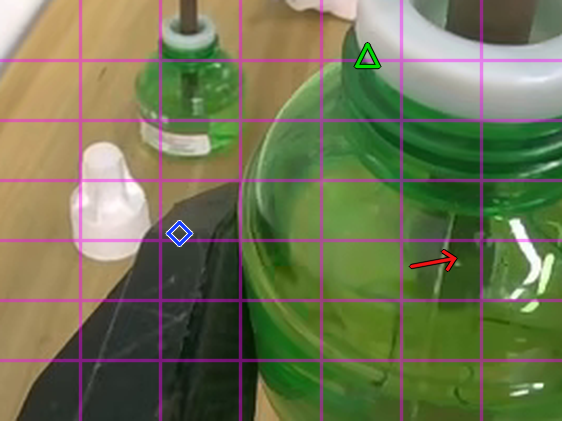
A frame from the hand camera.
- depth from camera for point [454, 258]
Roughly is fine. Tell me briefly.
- Point [454, 258] is at a depth of 7cm.
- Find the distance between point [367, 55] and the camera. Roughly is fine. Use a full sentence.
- As far as I can tell, point [367, 55] is 6cm from the camera.
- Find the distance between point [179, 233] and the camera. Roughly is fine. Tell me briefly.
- Along the camera's viewing axis, point [179, 233] is 8cm out.
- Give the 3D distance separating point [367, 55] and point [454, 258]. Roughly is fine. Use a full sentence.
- The actual distance between point [367, 55] and point [454, 258] is close to 2cm.
